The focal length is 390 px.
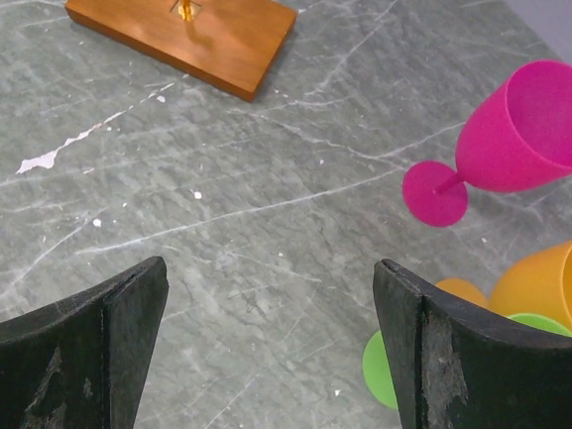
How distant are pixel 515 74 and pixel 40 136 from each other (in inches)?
16.11

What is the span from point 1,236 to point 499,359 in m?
0.397

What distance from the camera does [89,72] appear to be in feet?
1.305

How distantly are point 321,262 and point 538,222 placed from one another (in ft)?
0.829

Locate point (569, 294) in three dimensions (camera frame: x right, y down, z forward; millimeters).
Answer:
(207, 59, 281)

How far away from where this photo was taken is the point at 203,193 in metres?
0.379

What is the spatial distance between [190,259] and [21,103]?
0.228 m

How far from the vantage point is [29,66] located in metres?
0.390

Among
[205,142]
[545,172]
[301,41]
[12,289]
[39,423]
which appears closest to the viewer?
[39,423]

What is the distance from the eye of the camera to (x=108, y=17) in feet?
1.303

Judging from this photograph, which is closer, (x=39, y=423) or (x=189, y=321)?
(x=39, y=423)

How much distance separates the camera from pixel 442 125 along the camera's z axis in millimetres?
445

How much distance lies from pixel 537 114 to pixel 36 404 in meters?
0.358

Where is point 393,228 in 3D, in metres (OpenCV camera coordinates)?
(0.109, 0.014, 0.399)

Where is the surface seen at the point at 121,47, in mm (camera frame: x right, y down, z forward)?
(-174, -178, 412)

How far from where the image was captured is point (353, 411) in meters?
0.342

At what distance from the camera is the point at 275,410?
0.332 m

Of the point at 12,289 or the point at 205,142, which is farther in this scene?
the point at 205,142

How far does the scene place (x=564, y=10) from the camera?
0.472m

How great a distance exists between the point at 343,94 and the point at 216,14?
6.36 inches

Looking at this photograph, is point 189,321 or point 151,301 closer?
point 151,301

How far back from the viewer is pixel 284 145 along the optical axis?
0.407 m

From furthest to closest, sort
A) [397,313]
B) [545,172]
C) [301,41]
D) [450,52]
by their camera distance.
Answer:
1. [450,52]
2. [301,41]
3. [545,172]
4. [397,313]
